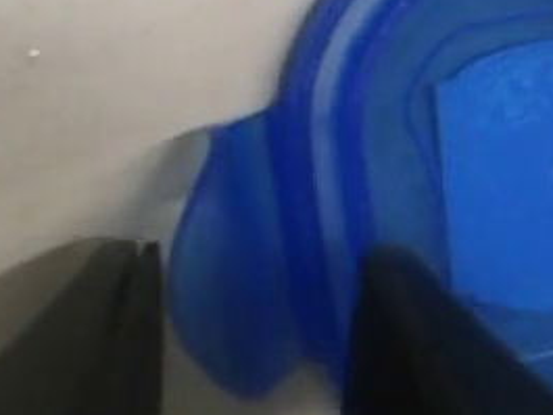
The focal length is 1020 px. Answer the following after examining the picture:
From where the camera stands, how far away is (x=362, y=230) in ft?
0.410

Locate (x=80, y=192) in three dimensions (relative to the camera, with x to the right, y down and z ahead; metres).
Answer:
(-0.023, -0.002, 0.119)

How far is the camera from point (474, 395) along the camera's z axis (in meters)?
0.087

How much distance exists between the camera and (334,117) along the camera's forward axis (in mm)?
121

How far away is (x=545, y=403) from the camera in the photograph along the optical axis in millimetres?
87

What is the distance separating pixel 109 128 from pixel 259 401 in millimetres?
39

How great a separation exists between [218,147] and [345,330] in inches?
1.04

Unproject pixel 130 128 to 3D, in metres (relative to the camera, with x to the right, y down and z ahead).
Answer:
(-0.017, -0.009, 0.120)

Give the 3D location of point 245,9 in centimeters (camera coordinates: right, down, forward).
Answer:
(-0.4, -2.4, 12.2)

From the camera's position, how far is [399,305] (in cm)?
10.5

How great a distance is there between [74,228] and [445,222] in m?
0.046

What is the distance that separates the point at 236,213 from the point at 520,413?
48 mm

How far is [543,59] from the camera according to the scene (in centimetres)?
13.1

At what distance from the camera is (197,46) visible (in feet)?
0.397

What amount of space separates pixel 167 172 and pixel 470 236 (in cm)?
4.0

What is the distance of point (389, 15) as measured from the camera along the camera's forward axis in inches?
4.79

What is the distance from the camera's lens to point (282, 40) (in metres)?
0.124

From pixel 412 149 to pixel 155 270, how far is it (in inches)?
1.41
